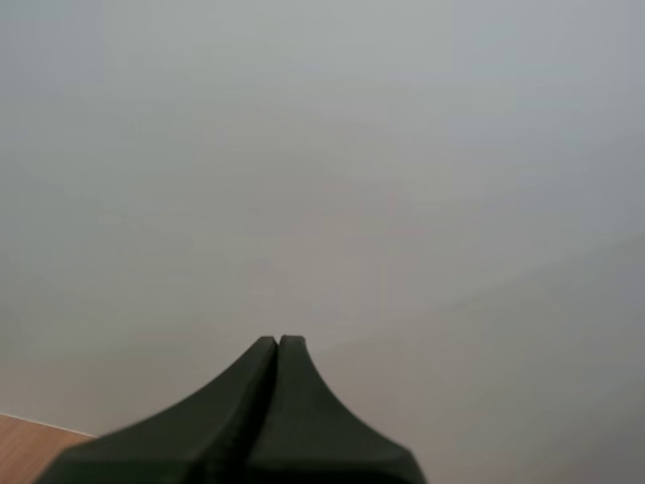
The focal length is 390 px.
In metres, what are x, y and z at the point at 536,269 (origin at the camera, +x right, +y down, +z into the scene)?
(0.205, 0.023, 0.375)

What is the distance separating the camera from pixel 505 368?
42.6cm

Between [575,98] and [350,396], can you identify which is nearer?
[575,98]

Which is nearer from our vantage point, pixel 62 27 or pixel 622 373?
pixel 62 27

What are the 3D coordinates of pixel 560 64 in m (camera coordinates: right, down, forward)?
(0.184, -0.142, 0.302)

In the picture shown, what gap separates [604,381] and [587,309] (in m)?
0.10

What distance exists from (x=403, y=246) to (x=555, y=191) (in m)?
0.14

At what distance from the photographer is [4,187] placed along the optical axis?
43.4cm

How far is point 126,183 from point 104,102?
81 millimetres

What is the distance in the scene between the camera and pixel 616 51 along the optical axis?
29.3cm

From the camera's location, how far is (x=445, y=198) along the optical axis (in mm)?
362

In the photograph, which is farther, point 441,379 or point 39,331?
point 39,331

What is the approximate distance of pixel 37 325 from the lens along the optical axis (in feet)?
1.73

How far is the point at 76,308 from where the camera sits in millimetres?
497

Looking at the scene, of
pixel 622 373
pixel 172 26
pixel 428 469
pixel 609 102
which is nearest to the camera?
pixel 609 102

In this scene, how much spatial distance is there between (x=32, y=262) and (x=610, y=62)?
0.63m

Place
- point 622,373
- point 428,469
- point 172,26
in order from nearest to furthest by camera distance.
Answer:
1. point 172,26
2. point 622,373
3. point 428,469

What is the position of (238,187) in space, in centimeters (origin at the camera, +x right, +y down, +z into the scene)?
(-8.6, -5.9, 38.9)

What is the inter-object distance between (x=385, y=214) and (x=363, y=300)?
0.10 meters

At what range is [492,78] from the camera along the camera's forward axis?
1.029 ft

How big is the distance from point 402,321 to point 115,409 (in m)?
0.47

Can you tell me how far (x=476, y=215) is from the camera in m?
0.36

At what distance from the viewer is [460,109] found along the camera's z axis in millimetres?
328
